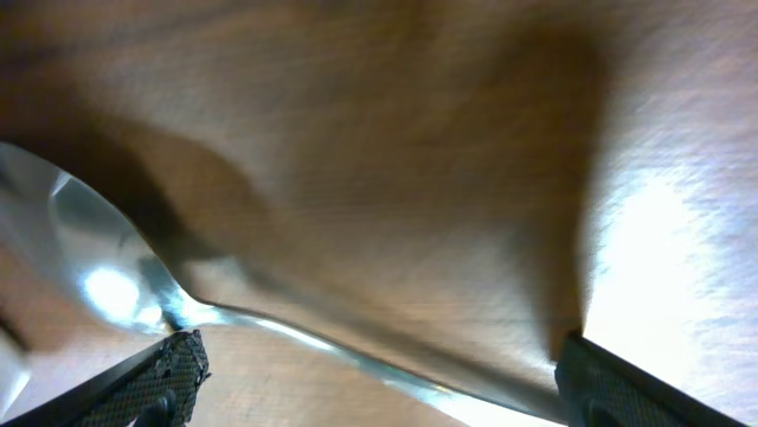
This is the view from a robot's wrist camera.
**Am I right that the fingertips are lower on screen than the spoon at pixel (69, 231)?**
yes

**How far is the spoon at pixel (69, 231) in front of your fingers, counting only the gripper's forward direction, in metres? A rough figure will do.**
0.01 metres

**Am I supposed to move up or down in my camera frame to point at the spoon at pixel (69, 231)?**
up

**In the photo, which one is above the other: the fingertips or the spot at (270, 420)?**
the fingertips

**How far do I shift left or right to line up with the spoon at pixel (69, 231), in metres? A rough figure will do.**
0.08 metres left

